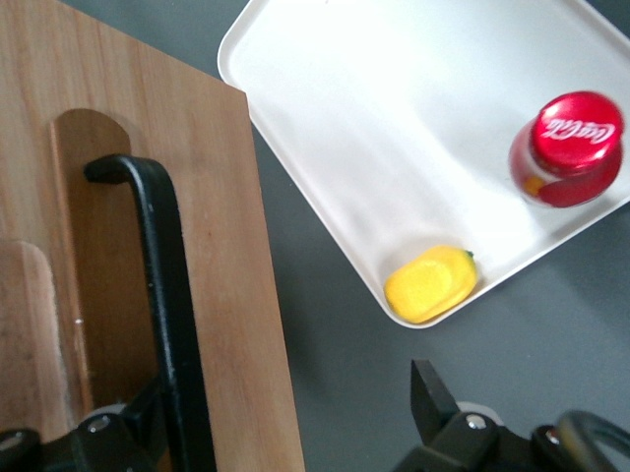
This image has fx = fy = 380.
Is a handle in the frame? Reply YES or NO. YES
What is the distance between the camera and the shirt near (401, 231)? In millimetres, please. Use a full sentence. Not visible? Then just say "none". none
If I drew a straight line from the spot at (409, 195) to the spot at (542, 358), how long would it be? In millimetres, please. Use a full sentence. distance from the spot at (409, 195) to the spot at (542, 358) is roughly 177 millimetres
